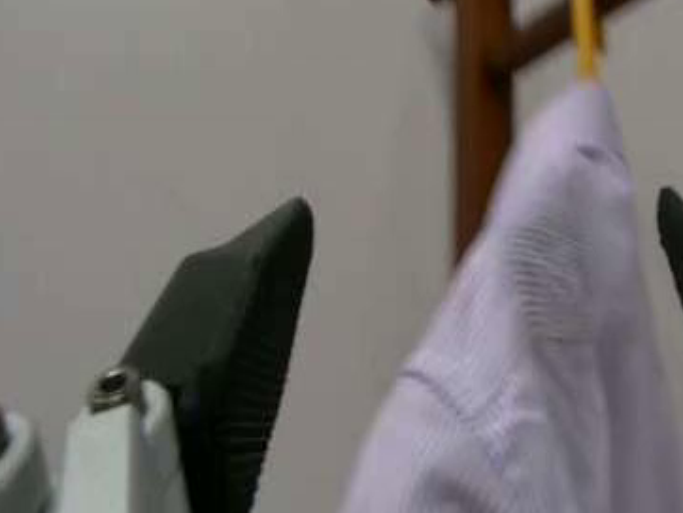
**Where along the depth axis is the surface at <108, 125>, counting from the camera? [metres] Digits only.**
0.457

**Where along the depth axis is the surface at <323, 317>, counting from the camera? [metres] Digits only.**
0.471

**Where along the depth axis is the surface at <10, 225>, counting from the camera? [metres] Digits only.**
0.437

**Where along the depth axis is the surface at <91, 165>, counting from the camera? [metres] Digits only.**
0.450

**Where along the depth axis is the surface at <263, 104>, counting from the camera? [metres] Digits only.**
0.478

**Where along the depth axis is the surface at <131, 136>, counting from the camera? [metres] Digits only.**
0.459

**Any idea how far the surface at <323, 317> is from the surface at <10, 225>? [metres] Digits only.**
0.211

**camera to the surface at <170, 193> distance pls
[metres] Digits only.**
0.458

